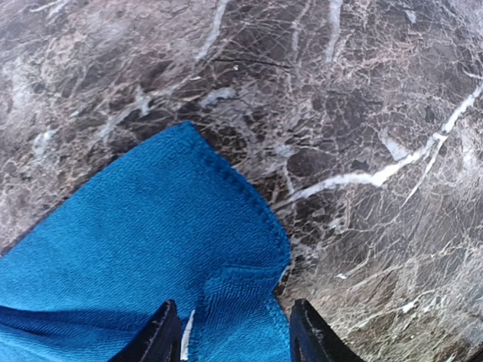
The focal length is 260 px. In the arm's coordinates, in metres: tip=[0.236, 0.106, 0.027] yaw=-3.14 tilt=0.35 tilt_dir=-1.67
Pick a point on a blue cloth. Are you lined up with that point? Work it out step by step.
Blue cloth: at (167, 225)
Spot straight below the gripper: (234, 298)
Gap right in the picture ~ -0.028 m
Gap up in the picture ~ 0.032 m
Picture right, in the arm's axes = (cos(yaw), sin(yaw)) = (cos(-3.14), sin(-3.14)) = (-1.000, -0.002)
Picture up, in the arm's axes = (-sin(yaw), cos(yaw)) = (0.002, -1.000)
Move = gap right * picture right + gap up * picture up = -0.028 * (-1.000, -0.002) + 0.032 * (0.002, -1.000) = (0.028, -0.032) m
Goal = tip + move = (0.236, 0.106) + (0.028, -0.032) = (0.264, 0.074) m
Distance to move = sqrt(0.028**2 + (-0.032)**2) = 0.043 m
Lined up (within 0.02 m)? 0.043 >= 0.02, so no
